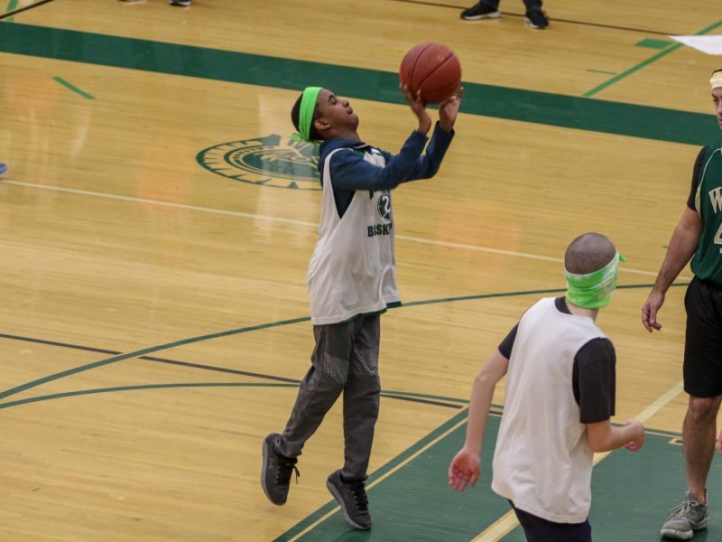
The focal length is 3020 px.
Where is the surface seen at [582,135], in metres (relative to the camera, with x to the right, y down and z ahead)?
(1.78, -1.09, 24.17)

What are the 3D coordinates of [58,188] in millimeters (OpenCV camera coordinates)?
(-2048, -559, 20412)

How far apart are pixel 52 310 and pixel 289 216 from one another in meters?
3.98

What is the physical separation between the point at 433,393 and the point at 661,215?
20.9ft

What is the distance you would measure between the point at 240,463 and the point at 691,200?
7.75 ft

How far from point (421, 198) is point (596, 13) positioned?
11997mm

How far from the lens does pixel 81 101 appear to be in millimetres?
24210

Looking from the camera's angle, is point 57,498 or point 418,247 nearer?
point 57,498

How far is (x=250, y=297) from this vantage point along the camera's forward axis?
55.5 ft

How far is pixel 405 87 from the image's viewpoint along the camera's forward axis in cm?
1076

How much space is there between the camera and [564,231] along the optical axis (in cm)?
1982

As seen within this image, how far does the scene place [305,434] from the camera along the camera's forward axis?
38.3ft

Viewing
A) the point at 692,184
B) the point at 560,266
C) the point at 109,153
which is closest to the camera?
the point at 692,184

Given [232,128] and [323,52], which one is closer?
[232,128]

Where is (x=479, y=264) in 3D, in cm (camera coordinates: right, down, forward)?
(73, -4, 1856)

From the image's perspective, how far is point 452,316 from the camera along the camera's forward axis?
54.9 feet

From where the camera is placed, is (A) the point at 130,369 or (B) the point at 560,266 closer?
(A) the point at 130,369

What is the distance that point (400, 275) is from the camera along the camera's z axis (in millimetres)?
17999

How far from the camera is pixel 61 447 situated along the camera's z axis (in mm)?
12809

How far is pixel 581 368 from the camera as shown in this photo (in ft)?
28.0

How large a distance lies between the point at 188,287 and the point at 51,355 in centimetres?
228

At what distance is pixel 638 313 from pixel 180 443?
15.6 feet

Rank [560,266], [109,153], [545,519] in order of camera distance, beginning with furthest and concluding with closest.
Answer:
[109,153], [560,266], [545,519]
